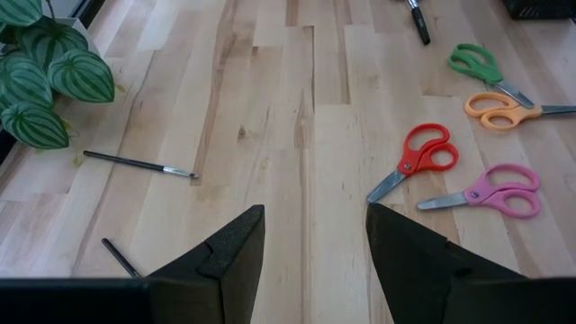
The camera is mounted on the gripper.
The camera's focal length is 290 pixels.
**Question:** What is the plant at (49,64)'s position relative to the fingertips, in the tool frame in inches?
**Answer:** left: 10.5 inches; up: 2.0 inches; forward: 8.9 inches

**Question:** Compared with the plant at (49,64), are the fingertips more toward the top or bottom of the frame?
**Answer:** bottom

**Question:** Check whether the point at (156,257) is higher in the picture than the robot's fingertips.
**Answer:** no

